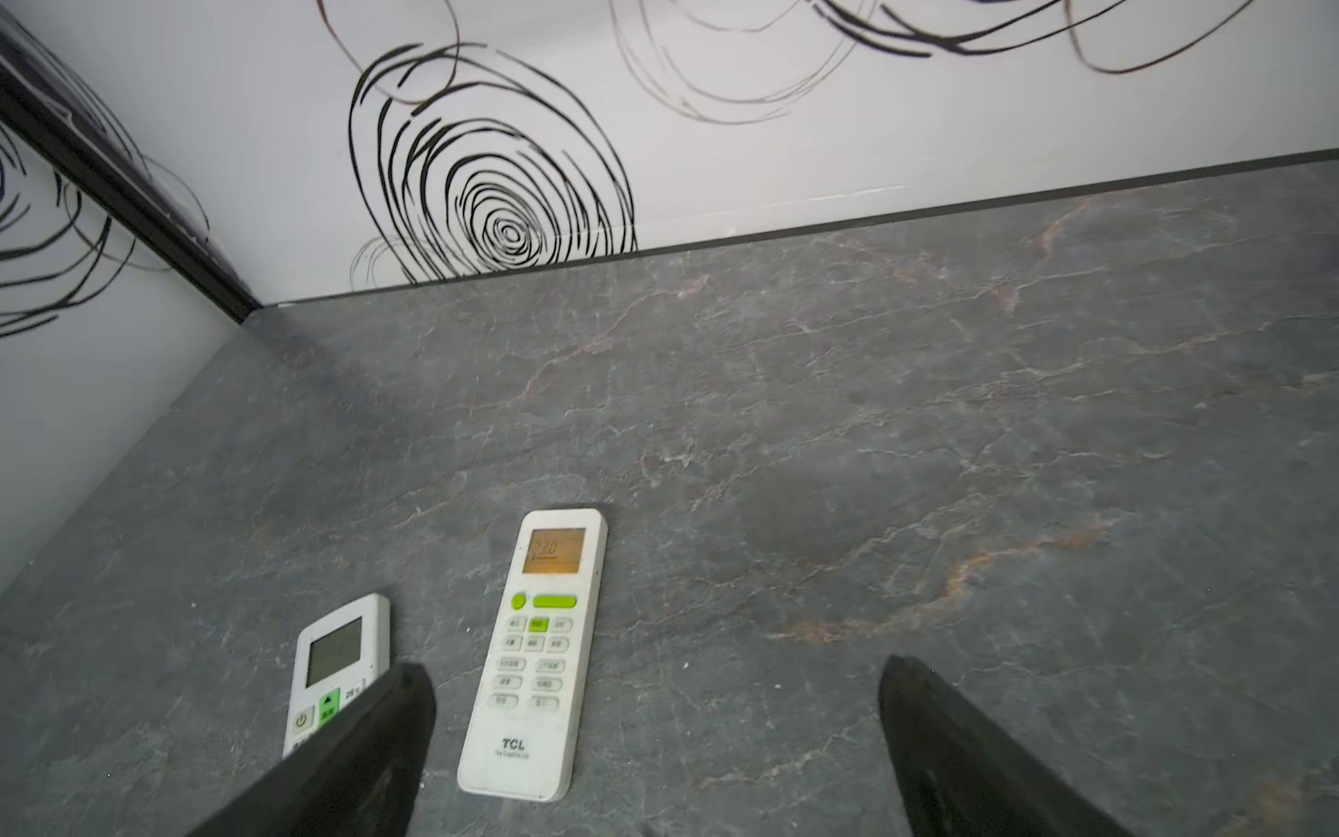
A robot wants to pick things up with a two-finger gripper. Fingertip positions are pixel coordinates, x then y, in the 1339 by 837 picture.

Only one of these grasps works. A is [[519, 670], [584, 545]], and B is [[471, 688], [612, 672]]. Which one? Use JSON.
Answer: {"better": "B", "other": "too_narrow"}

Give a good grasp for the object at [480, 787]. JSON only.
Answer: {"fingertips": [[487, 636], [611, 638]]}

